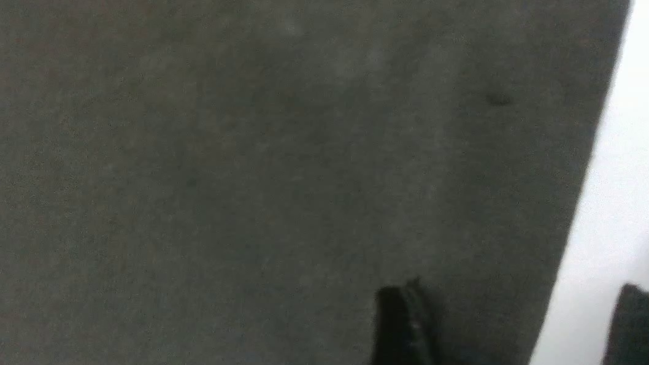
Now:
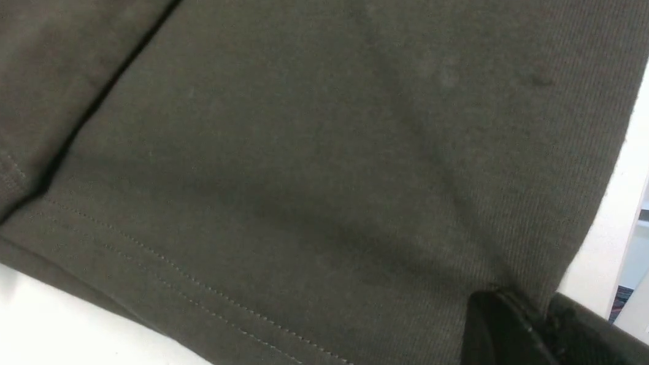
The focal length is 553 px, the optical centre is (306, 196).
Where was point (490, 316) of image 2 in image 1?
on the gripper
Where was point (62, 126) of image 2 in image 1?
out of view
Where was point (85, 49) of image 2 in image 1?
out of view
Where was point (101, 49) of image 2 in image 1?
out of view
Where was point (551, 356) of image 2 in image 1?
on the gripper
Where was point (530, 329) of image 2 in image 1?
on the gripper
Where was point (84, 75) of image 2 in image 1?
out of view
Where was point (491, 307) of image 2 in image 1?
on the gripper
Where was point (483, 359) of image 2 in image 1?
on the gripper
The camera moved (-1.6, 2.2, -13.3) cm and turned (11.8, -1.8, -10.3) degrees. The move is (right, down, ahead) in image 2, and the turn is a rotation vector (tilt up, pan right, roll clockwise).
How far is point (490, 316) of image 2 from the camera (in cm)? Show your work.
Same point in image 1: it moves with the camera, so can't triangulate
Estimated depth: about 10.4 cm
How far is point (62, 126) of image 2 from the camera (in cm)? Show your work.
Same point in image 1: out of view, so can't triangulate
Estimated depth: about 22.5 cm
